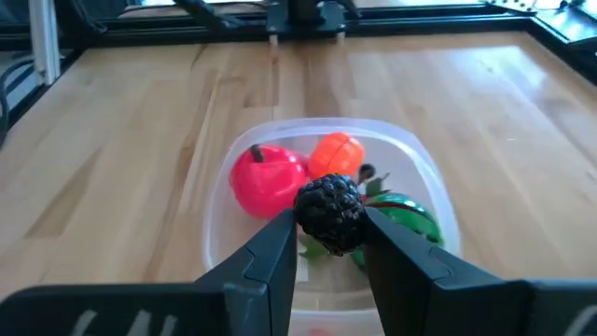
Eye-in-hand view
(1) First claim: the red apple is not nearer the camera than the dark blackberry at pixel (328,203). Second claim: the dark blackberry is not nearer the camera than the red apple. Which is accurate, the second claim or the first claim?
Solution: The first claim
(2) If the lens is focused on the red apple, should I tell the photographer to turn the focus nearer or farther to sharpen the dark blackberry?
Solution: Nearer
